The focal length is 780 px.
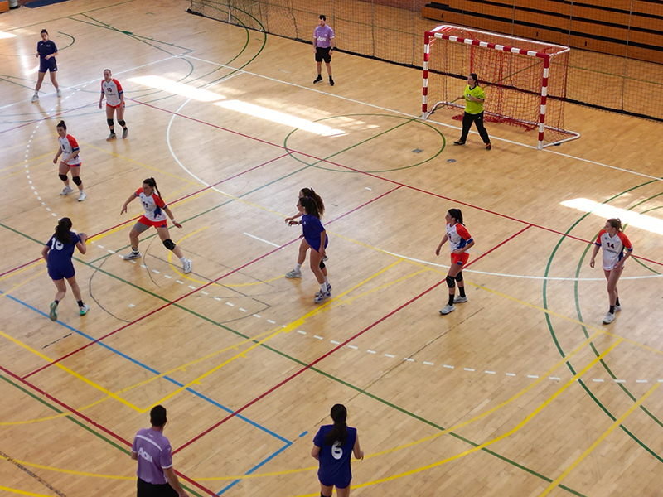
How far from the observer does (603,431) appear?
10.8 m

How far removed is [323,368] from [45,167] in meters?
10.7

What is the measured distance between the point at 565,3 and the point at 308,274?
1727cm

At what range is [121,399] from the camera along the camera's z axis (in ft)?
38.7

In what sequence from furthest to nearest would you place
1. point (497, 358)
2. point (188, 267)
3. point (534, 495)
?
point (188, 267) → point (497, 358) → point (534, 495)

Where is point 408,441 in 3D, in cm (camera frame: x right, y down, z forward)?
(106, 267, 1080)

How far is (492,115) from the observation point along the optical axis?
21.7m

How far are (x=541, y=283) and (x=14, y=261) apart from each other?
403 inches

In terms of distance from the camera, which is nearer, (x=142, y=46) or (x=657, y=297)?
(x=657, y=297)

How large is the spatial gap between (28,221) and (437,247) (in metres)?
8.81

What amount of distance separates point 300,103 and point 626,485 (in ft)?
50.3

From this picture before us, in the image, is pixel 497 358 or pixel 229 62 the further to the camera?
pixel 229 62

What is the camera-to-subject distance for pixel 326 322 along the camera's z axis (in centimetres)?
1341

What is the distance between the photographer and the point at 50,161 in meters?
19.7

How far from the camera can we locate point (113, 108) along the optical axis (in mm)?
20109

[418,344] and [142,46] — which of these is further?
[142,46]

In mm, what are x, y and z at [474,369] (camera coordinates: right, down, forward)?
(2226, 1890, 12125)

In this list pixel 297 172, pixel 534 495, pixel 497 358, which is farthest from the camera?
pixel 297 172

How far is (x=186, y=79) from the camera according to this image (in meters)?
24.6

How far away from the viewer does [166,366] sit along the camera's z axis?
40.9 feet

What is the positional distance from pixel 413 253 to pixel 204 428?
588 centimetres

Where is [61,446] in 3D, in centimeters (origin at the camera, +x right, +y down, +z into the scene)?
(-379, 279, 1095)

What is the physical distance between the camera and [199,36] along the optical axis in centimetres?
2870
